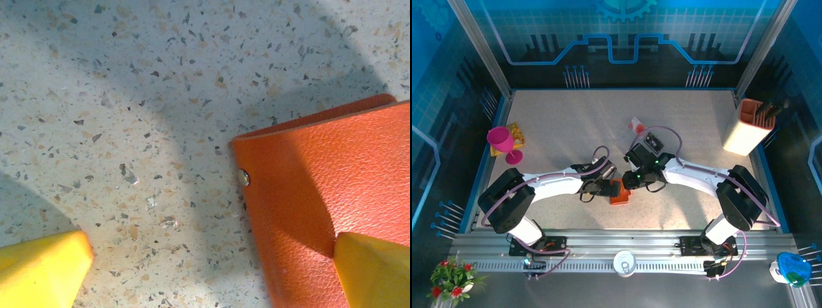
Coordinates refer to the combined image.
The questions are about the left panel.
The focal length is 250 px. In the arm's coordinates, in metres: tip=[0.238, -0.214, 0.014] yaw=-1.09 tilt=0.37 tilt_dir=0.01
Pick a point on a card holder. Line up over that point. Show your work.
Card holder: pixel (320, 200)
Where the gripper would land: (206, 237)
Error right in the image ≈ 0.038 m
Error up in the image ≈ 0.019 m
Image right, in the arm's axes = (cos(yaw), sin(yaw)) = (cos(-1.09), sin(-1.09)) = (0.462, -0.887)
Image up, in the arm's axes = (-sin(yaw), cos(yaw)) = (0.887, 0.462)
Move = error right × image right + error up × image up = 0.038 × (0.462, -0.887) + 0.019 × (0.887, 0.462) = (0.034, -0.025) m
Goal = tip + move = (0.238, -0.214) + (0.034, -0.025) = (0.272, -0.239) m
Distance to move = √(0.034² + (-0.025)²) = 0.042 m
Lined up before the move (within 0.02 m)? 0.042 ≥ 0.02, so no
